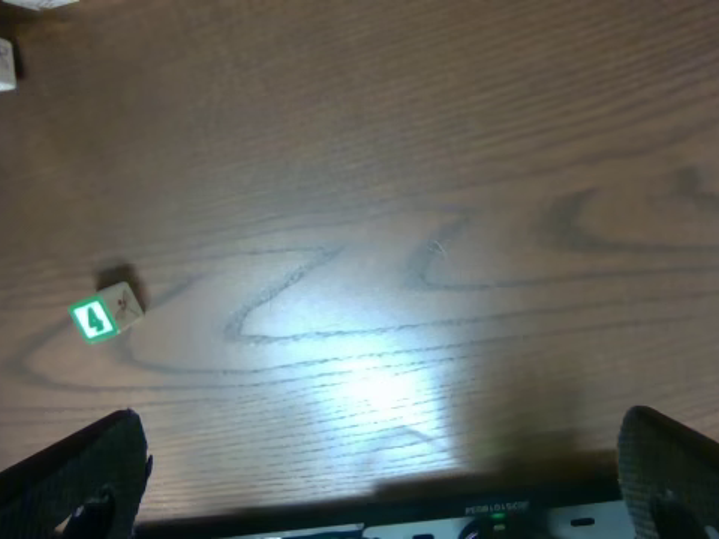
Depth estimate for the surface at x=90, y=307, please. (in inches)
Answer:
The camera is 13.2 inches from the surface at x=90, y=307.
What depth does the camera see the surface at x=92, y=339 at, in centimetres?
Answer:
Estimated at 34.3 centimetres.
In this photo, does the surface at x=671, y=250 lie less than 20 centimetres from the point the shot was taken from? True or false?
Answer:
False
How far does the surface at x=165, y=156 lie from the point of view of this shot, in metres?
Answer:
About 0.326 metres.
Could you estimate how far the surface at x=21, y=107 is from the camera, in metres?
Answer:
The depth is 0.333 metres.
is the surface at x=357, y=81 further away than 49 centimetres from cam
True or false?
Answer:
False
